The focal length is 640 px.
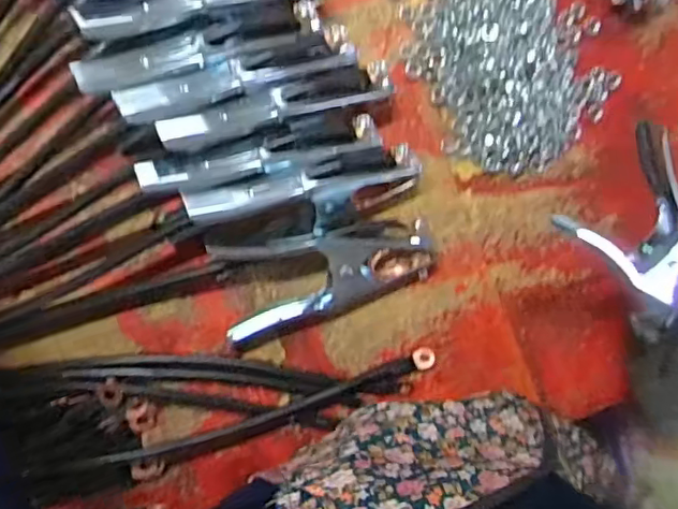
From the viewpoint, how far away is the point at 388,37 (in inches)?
19.13

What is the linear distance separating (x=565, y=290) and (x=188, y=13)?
344 mm

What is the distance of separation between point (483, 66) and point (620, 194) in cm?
15.9

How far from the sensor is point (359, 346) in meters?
0.494

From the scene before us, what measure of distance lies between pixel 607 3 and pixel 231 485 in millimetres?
469

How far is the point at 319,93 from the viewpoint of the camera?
1.456 feet

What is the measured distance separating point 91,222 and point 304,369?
0.188 metres

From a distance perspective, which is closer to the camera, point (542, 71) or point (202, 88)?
point (202, 88)

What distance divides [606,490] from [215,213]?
355mm

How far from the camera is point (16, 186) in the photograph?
0.459m

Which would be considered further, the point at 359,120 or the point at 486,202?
the point at 486,202

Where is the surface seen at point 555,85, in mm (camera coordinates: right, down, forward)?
(164, -128, 481)

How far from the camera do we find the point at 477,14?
478 mm

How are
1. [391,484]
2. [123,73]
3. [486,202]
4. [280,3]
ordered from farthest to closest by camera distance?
[486,202]
[280,3]
[123,73]
[391,484]

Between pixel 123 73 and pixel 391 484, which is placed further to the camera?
pixel 123 73

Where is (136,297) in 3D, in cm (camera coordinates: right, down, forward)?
(-14.7, 3.2, 47.7)

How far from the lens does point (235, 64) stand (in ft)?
1.396

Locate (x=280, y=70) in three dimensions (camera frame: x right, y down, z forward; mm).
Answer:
(-39, -124, 436)

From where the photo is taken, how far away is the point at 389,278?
0.477m

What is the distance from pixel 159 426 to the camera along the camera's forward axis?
1.565 feet

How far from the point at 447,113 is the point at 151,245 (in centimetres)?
24.3

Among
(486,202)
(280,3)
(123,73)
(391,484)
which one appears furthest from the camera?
(486,202)

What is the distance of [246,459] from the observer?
0.485 m
